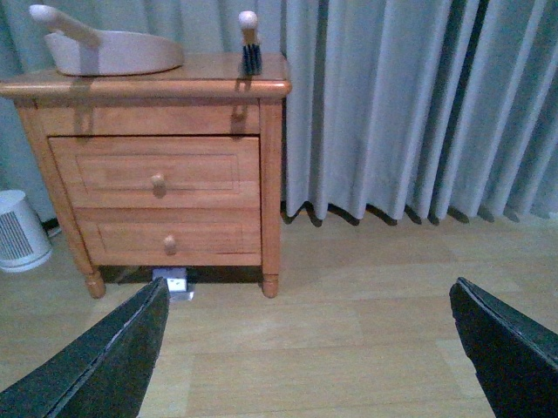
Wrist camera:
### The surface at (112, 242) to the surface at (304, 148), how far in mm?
542

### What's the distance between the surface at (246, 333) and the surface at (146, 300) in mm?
716

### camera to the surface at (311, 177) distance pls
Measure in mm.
1013

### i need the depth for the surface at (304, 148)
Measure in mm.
969

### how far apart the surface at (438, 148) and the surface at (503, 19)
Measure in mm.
321

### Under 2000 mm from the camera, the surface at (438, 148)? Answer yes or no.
yes

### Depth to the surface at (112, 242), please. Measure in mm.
748

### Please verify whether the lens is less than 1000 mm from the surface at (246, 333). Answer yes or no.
yes

